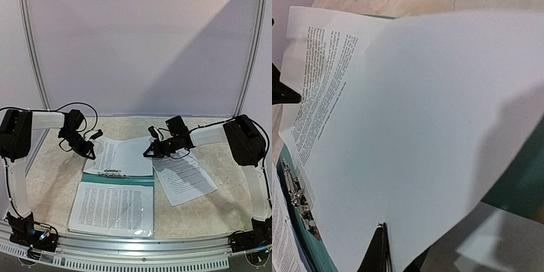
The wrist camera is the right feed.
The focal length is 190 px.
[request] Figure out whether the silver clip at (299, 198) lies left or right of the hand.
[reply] left
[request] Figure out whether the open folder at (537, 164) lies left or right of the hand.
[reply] right
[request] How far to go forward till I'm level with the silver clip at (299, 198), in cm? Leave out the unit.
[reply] 10.0
